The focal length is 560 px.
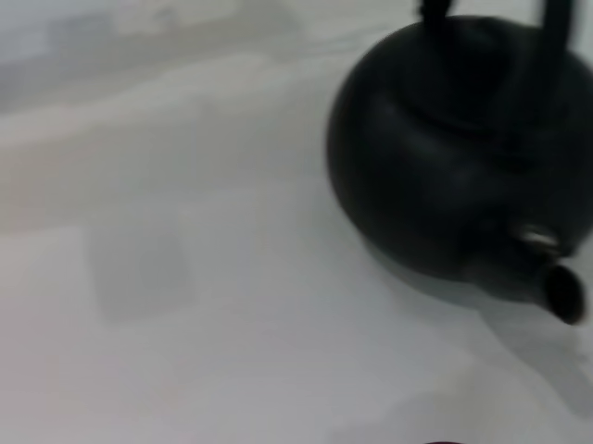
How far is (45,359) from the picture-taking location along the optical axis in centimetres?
23.9

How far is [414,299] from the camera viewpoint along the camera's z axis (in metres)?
0.25

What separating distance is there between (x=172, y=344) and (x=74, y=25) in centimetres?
24.9

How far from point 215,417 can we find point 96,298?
0.262 feet

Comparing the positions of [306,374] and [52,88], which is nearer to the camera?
[306,374]

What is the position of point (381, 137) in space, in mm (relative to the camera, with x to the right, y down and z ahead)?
(30, -33, 217)

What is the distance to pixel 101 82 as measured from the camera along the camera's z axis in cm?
34.2

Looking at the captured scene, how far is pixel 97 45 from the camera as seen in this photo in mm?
363

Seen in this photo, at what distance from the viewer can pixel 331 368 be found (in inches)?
9.17

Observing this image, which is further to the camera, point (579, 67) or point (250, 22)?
point (250, 22)

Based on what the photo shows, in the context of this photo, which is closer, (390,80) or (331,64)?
(390,80)

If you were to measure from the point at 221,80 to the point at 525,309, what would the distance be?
0.21m

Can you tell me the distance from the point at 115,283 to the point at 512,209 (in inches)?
6.87

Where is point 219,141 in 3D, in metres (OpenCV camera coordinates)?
(-0.046, -0.046, 0.311)

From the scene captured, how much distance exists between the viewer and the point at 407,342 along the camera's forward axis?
23.9cm

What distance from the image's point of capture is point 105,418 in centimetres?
22.3

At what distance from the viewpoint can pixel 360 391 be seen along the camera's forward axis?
22.7 centimetres

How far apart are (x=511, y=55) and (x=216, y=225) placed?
15.2cm

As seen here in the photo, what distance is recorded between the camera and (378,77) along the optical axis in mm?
225

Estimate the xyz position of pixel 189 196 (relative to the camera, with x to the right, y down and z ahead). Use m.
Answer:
(-0.058, -0.014, 0.289)

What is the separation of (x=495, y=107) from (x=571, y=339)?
108 mm
